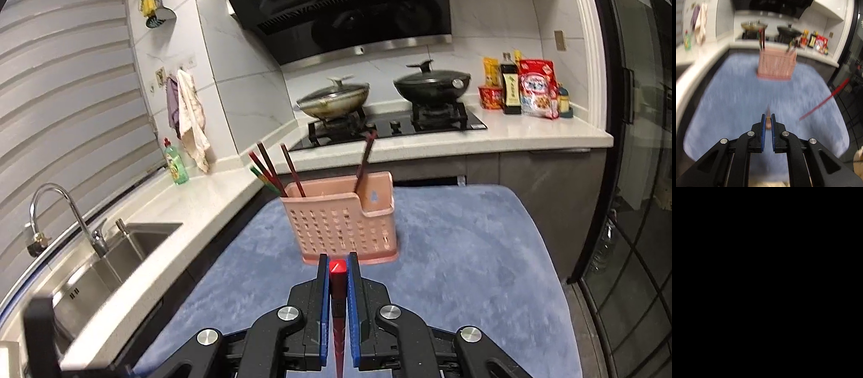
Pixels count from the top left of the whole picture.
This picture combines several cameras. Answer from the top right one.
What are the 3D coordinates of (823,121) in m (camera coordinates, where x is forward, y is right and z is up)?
(0.321, 0.234, -0.123)

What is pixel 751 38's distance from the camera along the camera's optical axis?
0.814 metres

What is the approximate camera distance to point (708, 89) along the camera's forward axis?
32.5 centimetres

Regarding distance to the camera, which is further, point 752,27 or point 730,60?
point 752,27

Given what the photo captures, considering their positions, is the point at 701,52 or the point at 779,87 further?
the point at 701,52

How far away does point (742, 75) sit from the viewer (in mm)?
429

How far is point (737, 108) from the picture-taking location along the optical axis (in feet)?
0.972

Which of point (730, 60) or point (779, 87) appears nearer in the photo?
point (779, 87)

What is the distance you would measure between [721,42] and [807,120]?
90.7cm

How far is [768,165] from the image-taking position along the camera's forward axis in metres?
0.188

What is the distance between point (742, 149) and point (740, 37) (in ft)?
3.436

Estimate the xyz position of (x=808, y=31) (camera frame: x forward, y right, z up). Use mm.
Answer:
(1029, 605, 968)

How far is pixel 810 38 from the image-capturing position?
0.941m

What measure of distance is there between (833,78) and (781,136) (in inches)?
55.44

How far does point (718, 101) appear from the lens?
0.299 meters

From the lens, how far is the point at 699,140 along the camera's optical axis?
0.603ft

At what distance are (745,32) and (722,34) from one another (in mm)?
260
